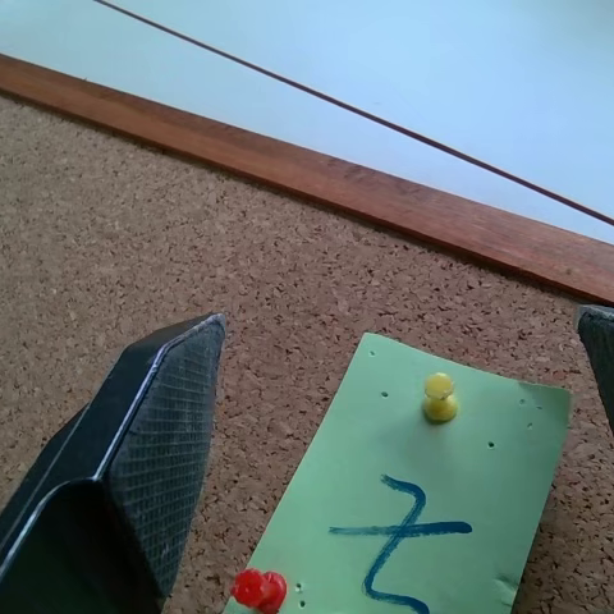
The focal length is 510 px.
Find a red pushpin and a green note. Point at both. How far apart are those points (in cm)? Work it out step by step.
Red pushpin: pixel (259, 591), depth: about 9.1 cm
Green note: pixel (443, 499), depth: about 10.7 cm
Difference in the image plane: about 3.8 cm
Depth difference = 10.7 - 9.1 = 1.6 cm
Straight-line distance = sqrt(difference in the image plane^2 + depth difference^2) = sqrt(3.8^2 + 1.6^2) = 4.1 cm
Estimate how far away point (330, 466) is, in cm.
11.3
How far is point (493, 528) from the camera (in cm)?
10.3
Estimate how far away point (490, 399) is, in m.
0.12
